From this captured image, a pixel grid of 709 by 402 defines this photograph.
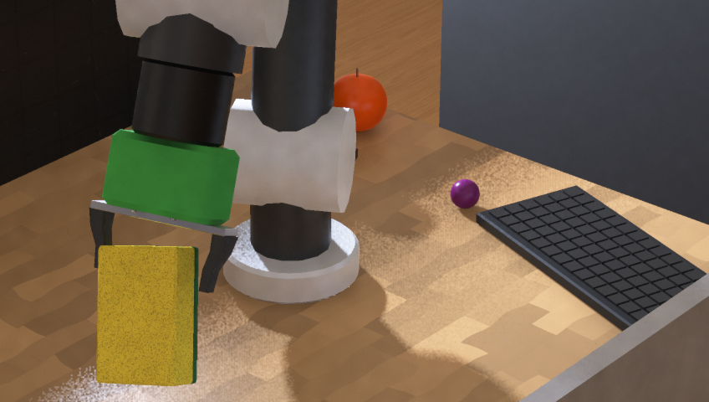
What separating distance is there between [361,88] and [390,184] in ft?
0.457

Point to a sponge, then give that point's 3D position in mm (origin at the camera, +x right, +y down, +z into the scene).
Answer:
[147, 315], at (-157, 87, 1791)

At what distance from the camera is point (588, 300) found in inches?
91.95

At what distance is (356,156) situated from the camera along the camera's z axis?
2.625 meters

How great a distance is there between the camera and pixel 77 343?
2269 millimetres

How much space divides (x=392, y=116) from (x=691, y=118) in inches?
16.56

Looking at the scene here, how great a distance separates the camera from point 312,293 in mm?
2333

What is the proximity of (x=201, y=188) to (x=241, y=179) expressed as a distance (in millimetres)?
528

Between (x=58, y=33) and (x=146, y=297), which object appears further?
(x=58, y=33)

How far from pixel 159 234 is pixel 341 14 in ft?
9.189

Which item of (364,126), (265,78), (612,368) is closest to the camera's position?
(612,368)

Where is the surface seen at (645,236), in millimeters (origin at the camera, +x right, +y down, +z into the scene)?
(300, 37, 2434)

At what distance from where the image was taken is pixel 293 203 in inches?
91.11

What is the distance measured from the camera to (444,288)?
236.9 centimetres

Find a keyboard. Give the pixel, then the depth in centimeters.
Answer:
[593, 253], 240.1 centimeters

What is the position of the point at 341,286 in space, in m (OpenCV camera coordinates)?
(-0.013, 0.085, 2.352)

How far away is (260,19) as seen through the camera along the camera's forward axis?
1751mm

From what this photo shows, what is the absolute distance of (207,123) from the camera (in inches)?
69.94

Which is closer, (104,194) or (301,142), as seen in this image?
(104,194)
